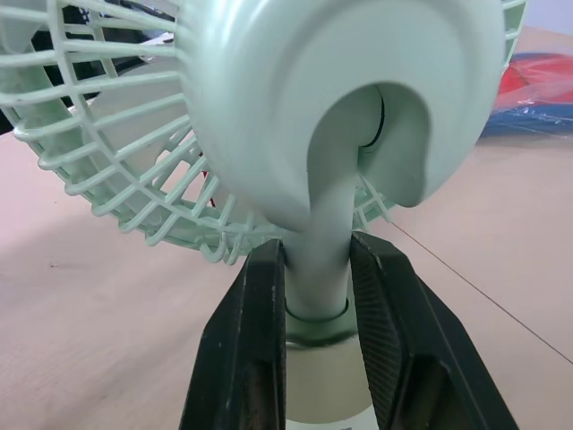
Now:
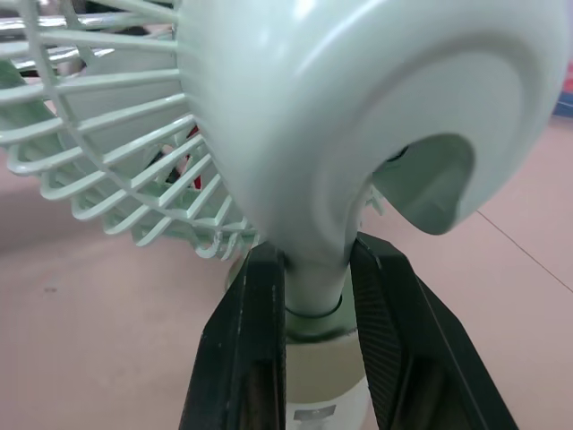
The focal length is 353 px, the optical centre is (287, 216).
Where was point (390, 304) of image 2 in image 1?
on the gripper
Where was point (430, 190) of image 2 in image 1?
moved
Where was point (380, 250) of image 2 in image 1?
on the gripper
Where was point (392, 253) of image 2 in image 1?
on the gripper
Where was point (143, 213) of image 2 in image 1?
moved
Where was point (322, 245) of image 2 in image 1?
moved
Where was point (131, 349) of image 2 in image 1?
out of view
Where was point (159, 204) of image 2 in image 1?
moved
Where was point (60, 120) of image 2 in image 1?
moved
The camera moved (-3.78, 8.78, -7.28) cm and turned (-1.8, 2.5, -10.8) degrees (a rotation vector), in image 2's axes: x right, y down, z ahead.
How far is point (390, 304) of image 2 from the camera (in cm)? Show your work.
Same point in image 1: it moves with the camera, so can't triangulate
Depth: about 6.5 cm
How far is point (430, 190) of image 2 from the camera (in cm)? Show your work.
Same point in image 1: it moved, so can't triangulate
Depth: about 7.2 cm
